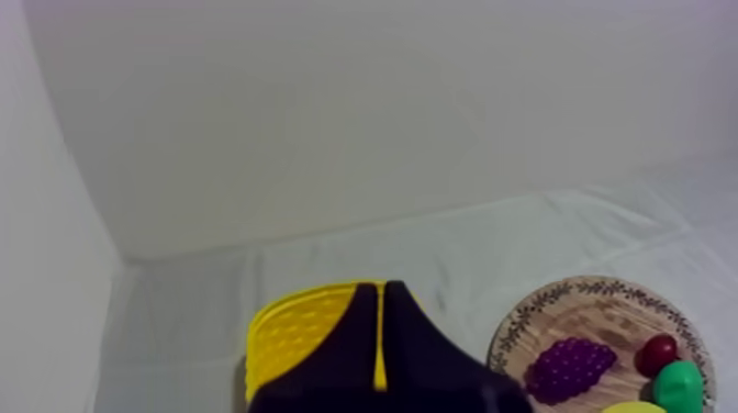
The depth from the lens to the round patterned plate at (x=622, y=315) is 52.5 centimetres.
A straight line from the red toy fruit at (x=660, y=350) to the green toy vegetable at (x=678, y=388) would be 6.7 centimetres long.
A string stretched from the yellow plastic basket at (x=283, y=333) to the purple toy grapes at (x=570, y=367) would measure 34.0 centimetres.
